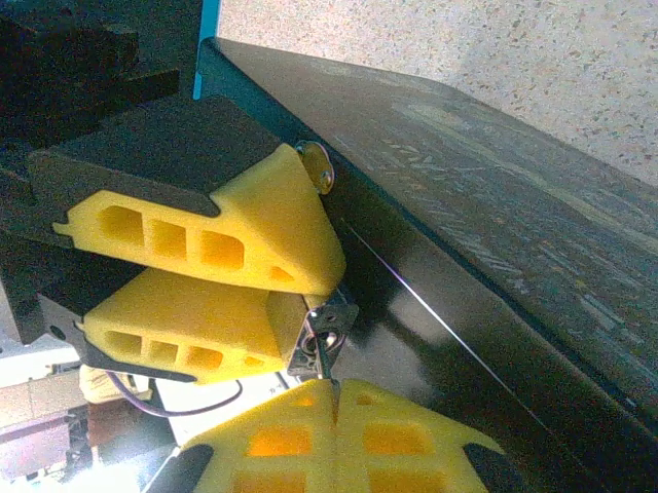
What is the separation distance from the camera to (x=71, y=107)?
10.3cm

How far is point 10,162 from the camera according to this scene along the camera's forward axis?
0.084m

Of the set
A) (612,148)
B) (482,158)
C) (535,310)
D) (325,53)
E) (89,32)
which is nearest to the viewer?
(535,310)

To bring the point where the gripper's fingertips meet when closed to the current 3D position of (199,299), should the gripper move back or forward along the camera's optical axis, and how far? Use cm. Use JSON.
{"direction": "forward", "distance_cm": 3.2}

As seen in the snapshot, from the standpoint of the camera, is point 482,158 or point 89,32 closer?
point 89,32

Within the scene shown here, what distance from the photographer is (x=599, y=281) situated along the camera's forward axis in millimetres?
98

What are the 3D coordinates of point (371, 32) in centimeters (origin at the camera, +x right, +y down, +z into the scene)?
(3.5, -18.7, 34.3)

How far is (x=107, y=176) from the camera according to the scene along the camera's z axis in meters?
0.082

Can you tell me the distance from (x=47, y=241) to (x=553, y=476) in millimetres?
121

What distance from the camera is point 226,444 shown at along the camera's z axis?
6.3cm

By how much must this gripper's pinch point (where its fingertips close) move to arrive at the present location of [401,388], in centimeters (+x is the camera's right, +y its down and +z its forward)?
(1.7, 0.0, 0.8)

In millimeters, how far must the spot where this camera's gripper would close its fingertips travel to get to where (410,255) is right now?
38

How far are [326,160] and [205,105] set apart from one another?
0.124 feet

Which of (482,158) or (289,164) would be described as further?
(482,158)

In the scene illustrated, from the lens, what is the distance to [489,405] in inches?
3.36

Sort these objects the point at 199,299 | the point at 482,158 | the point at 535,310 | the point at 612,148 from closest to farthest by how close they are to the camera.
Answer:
the point at 535,310, the point at 199,299, the point at 482,158, the point at 612,148

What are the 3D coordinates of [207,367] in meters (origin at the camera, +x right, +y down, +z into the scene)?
(-0.038, 0.036, 0.124)

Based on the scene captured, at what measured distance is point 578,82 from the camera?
222mm

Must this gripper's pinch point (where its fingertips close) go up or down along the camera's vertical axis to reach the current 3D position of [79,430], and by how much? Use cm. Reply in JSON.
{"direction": "down", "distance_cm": 175.5}

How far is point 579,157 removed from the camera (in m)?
0.211

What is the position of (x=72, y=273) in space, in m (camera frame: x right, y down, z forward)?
(-0.079, 0.007, 0.121)

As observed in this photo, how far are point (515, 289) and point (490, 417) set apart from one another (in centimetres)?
2.8

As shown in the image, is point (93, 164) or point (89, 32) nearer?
point (93, 164)

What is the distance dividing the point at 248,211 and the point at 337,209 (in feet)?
0.103

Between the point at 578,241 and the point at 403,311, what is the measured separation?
58 mm

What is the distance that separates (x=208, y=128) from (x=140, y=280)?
5.4 centimetres

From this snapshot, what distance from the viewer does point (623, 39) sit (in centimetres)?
20.4
